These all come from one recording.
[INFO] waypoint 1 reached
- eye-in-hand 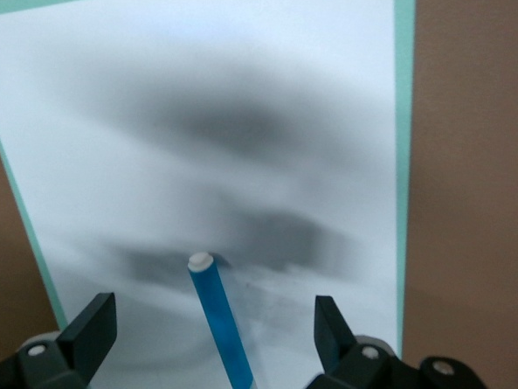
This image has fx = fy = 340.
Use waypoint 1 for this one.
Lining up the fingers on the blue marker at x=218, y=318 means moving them 0.2cm left and 2.5cm down.
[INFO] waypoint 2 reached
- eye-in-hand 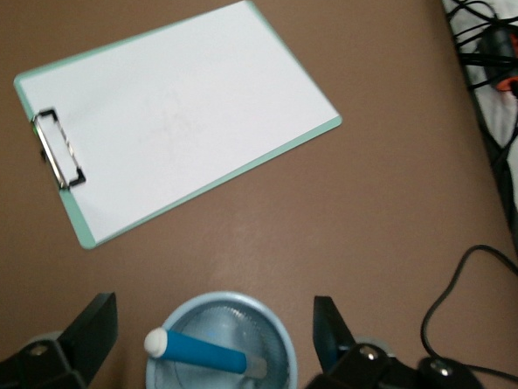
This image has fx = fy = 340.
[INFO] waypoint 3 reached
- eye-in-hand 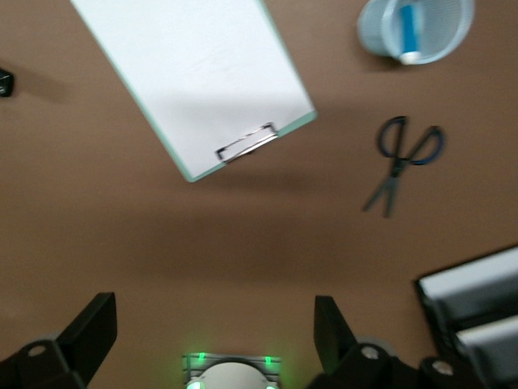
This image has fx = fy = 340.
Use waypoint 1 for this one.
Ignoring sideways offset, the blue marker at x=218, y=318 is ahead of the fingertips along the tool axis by 3.2cm.
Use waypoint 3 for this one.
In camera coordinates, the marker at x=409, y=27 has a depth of 41.6cm.
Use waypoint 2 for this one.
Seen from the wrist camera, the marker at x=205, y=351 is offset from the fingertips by 1.1cm left.
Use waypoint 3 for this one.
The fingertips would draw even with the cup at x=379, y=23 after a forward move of 23.8cm.
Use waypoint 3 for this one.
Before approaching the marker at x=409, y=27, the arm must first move 22.3cm right and 22.0cm up.
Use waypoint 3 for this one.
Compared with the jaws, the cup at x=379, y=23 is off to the right.
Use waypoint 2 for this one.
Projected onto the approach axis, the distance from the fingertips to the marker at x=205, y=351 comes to 4.1cm.
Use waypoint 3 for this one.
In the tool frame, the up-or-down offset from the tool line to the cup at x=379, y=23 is 21.1cm up.
